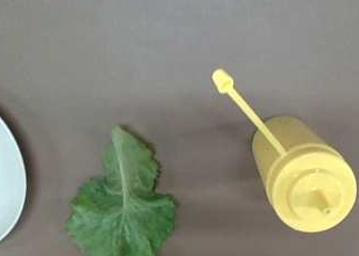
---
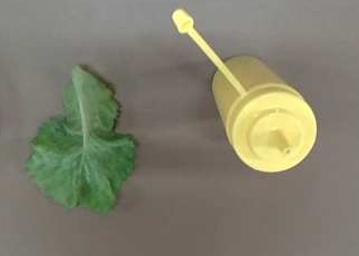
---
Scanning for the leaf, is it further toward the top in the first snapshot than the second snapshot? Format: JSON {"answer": "no"}
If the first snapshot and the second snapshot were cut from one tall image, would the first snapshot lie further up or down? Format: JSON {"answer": "up"}
